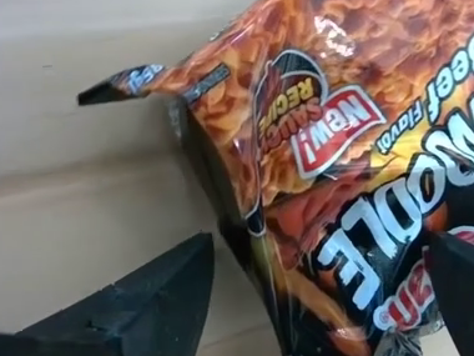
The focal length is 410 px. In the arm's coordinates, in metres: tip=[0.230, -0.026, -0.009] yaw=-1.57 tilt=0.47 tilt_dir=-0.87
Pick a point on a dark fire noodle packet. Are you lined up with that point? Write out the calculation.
Dark fire noodle packet: at (407, 189)
Going straight down, the gripper lands at: (322, 250)
Offset right in the image ≈ 0.010 m
Offset up in the image ≈ 0.018 m
Image right, in the arm's axes = (cos(yaw), sin(yaw)) = (cos(-1.57), sin(-1.57)) = (0.001, -1.000)
Image up, in the arm's axes = (-sin(yaw), cos(yaw)) = (1.000, 0.001)
Move = offset right × image right + offset up × image up = 0.010 × (0.001, -1.000) + 0.018 × (1.000, 0.001) = (0.018, -0.010) m
New position = tip + move = (0.230, -0.026) + (0.018, -0.010) = (0.248, -0.036) m
Length of the move = √(0.018² + (-0.010)²) = 0.021 m
Lined up (within 0.02 m)? 0.021 ≥ 0.02, so no
